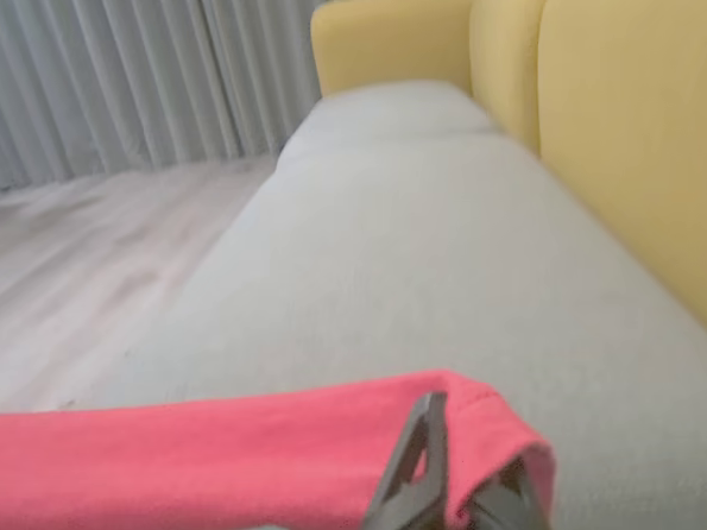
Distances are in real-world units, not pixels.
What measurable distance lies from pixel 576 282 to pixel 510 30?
1081 mm

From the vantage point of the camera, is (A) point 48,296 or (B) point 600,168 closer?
(B) point 600,168

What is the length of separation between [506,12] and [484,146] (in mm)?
519

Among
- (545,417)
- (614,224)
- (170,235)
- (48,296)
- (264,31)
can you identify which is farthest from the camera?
(264,31)

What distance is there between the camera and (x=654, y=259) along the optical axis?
0.641 metres

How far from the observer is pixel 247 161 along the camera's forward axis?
3.406 meters

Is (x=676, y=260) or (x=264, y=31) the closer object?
(x=676, y=260)

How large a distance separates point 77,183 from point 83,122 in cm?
33.5

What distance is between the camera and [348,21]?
245.6 cm

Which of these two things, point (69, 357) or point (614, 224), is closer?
point (614, 224)

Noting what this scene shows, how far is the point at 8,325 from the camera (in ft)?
5.700

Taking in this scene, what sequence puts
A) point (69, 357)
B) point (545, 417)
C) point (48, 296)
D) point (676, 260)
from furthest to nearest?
point (48, 296), point (69, 357), point (676, 260), point (545, 417)

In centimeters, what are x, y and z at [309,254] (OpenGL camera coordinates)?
(-5.0, 1.0, -72.1)

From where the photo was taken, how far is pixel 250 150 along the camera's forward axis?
3.596 m

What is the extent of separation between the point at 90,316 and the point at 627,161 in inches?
56.65

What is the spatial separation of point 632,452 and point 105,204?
2.949 metres

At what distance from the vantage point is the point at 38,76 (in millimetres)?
3552

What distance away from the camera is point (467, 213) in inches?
30.75

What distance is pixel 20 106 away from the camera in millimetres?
3613

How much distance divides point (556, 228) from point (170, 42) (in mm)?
3166

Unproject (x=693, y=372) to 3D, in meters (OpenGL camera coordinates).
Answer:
(0.253, -0.077, -0.400)

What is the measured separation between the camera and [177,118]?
3.562m

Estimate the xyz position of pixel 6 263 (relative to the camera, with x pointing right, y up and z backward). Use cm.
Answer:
(-122.3, -0.8, -230.7)
